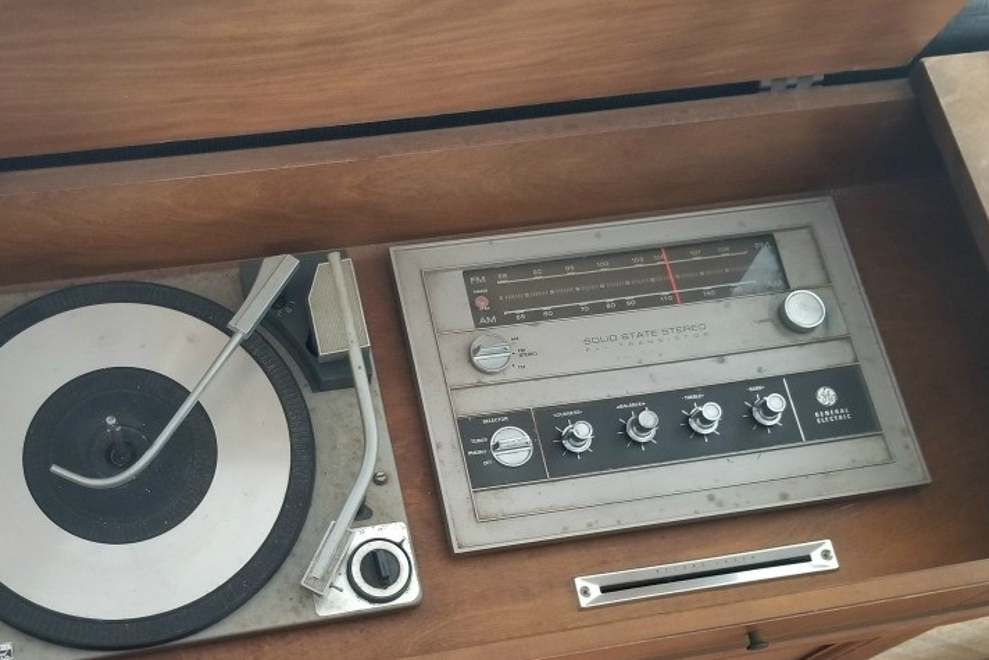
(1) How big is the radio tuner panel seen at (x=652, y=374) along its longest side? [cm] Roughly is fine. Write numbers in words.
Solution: thirty-three centimetres
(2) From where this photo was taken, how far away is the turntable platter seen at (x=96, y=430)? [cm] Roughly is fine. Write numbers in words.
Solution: one hundred centimetres
